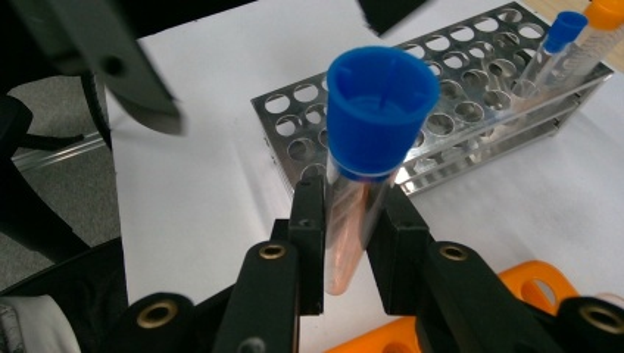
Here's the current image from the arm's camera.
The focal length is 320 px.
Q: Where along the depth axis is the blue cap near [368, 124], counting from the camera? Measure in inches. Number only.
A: 1.5
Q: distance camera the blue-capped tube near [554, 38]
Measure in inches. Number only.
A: 7.6
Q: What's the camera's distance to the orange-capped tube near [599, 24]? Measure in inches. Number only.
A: 7.3
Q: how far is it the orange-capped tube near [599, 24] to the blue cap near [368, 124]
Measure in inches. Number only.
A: 9.2
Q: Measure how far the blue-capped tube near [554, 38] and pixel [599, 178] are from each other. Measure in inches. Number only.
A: 5.7
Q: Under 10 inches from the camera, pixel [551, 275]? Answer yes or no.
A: Yes.
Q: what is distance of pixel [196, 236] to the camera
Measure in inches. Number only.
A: 10.8
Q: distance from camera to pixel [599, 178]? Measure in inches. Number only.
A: 10.4
